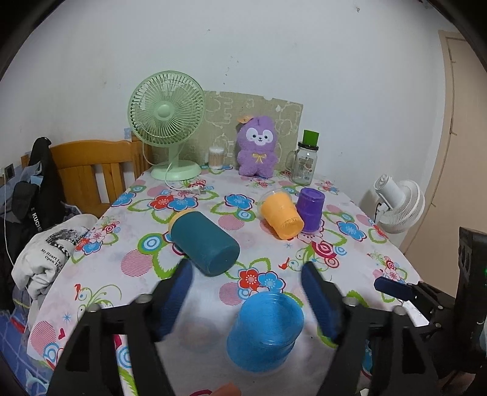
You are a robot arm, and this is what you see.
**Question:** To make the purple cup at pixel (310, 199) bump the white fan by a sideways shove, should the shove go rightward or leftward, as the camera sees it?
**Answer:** rightward

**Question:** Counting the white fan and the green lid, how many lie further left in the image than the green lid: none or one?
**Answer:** none

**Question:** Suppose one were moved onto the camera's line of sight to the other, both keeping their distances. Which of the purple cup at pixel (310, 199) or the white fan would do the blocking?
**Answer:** the purple cup

